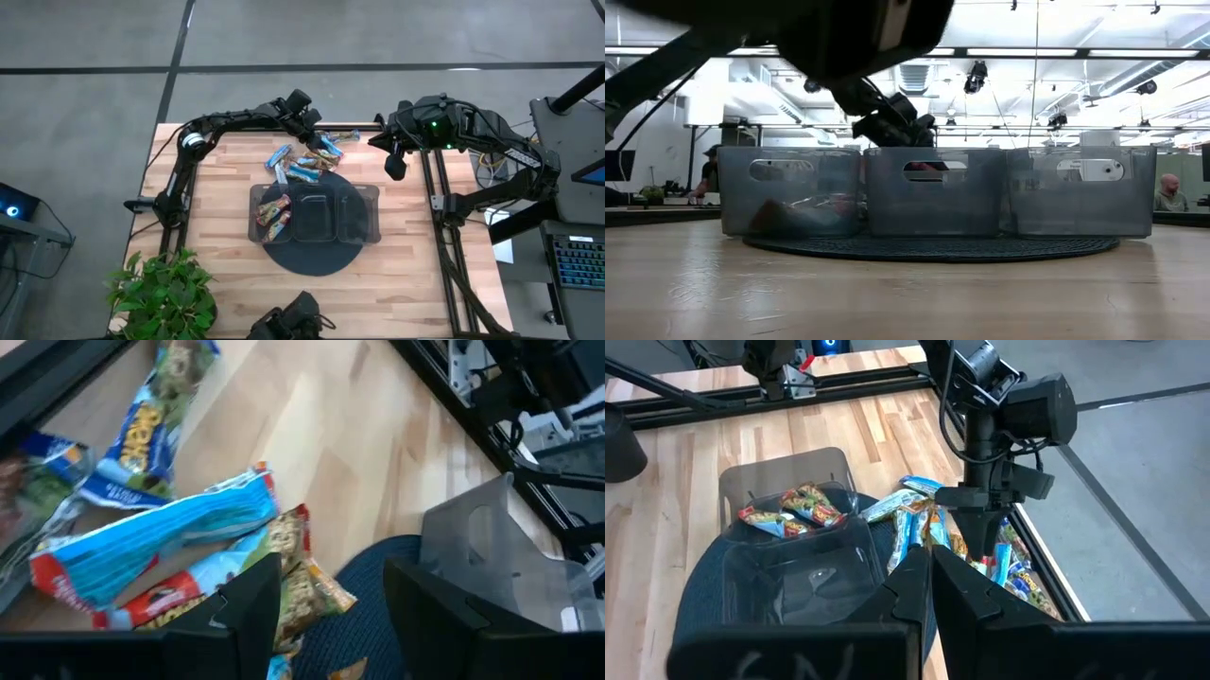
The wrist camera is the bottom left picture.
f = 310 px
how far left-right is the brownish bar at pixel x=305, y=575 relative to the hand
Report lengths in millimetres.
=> Roughly 11 millimetres to the left for the brownish bar at pixel x=305, y=575.
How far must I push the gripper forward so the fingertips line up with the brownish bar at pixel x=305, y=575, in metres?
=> 0.061 metres along the approach axis.
